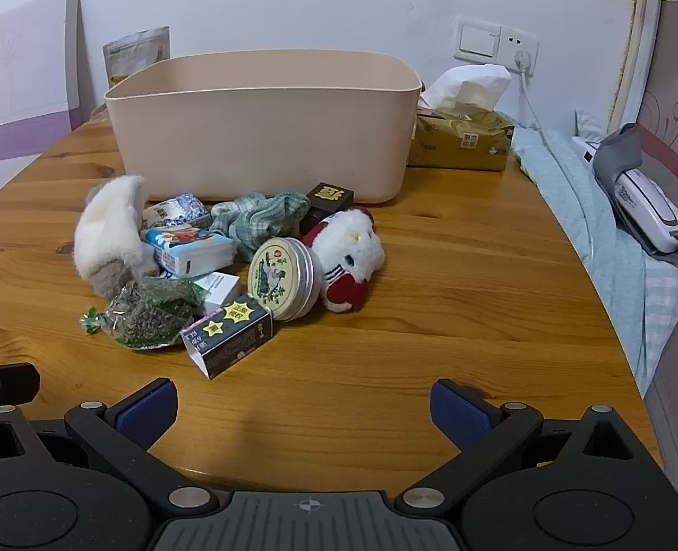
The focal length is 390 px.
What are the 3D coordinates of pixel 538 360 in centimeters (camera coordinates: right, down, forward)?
(13.9, 5.7, 24.6)

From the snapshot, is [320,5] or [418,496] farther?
[320,5]

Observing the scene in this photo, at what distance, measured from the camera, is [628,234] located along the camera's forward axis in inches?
18.79

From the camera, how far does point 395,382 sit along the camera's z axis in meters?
0.230

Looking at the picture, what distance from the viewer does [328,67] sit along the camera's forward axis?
44.6cm

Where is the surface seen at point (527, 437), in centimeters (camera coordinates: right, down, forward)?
(4.3, 3.5, 7.6)

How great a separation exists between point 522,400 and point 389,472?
0.325ft

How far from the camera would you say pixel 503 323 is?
272mm

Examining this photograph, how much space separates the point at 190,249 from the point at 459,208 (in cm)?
26.5

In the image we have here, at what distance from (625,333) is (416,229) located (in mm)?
380

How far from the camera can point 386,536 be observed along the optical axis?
0.048 metres

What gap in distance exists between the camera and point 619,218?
0.484 meters

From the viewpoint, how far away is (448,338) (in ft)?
0.847

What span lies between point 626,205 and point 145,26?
0.936m

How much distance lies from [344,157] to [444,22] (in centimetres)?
52.4

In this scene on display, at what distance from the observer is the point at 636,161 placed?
513mm

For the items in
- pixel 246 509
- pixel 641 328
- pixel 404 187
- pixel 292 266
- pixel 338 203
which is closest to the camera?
pixel 246 509

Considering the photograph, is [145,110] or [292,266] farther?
[145,110]

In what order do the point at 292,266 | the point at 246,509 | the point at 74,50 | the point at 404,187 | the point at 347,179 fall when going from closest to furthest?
the point at 246,509, the point at 292,266, the point at 347,179, the point at 404,187, the point at 74,50

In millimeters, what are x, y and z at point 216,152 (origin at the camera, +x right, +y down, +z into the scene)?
(-104, -108, 321)

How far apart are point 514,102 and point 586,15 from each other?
0.898 feet

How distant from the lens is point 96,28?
0.621m

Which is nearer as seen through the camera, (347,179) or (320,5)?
(347,179)
